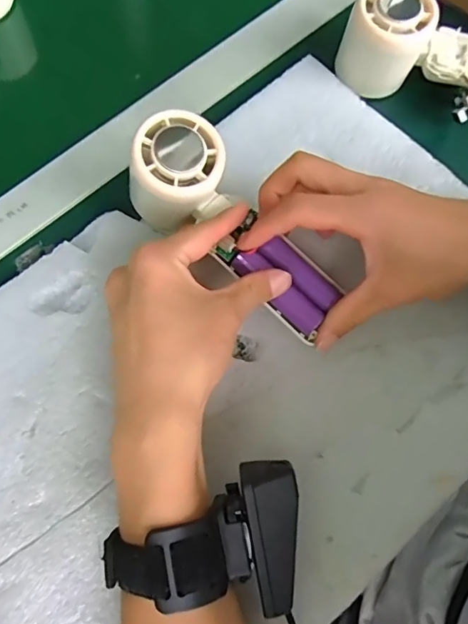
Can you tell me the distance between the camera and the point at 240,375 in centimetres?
30.2

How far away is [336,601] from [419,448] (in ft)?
0.326

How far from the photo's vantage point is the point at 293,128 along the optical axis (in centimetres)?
36.5

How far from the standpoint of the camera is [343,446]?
29.2cm

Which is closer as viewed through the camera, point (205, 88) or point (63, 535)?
point (63, 535)

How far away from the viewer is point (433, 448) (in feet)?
0.962

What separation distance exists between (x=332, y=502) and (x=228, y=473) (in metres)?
0.062

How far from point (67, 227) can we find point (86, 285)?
0.170ft

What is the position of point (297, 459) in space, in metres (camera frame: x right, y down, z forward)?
(0.037, 0.088, 0.286)

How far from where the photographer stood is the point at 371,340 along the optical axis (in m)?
0.312

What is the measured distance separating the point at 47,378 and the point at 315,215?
0.188 meters

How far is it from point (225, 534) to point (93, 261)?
0.629ft

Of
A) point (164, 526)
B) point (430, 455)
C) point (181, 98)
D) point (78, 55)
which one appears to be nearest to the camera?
point (164, 526)

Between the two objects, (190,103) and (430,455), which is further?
(190,103)

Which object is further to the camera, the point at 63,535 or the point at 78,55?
the point at 78,55

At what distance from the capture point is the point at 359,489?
0.282 metres

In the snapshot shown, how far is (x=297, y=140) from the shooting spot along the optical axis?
36.2 cm

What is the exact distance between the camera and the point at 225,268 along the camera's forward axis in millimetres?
304

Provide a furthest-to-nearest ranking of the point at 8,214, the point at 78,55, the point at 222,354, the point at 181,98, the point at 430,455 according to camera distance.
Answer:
the point at 78,55
the point at 181,98
the point at 8,214
the point at 430,455
the point at 222,354

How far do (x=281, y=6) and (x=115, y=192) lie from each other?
8.30 inches

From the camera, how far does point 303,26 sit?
408 millimetres

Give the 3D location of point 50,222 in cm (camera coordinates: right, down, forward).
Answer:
(-13.2, -6.3, 33.7)

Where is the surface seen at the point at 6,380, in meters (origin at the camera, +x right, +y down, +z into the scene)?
(-0.143, 0.043, 0.288)
